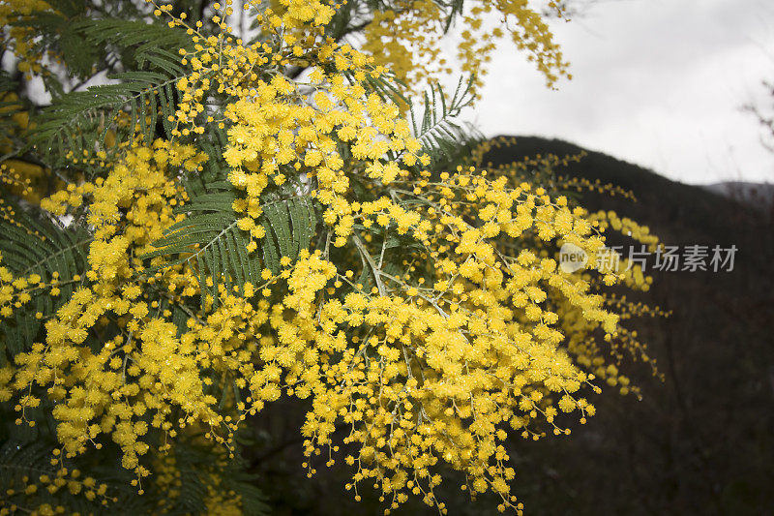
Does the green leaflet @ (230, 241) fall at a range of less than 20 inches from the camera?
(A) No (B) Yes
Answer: B
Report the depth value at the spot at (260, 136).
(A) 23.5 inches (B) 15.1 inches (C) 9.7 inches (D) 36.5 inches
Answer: C
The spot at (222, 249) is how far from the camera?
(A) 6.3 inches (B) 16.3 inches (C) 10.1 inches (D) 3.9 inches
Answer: C
